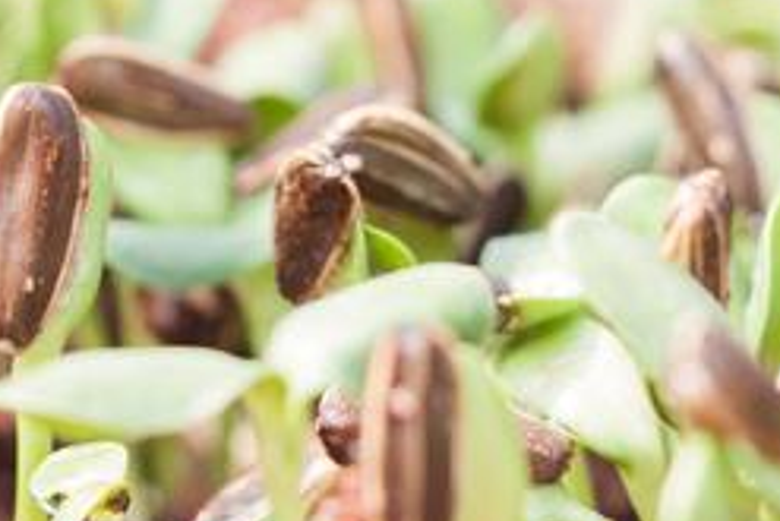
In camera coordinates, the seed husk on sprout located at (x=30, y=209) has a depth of 0.171 m.
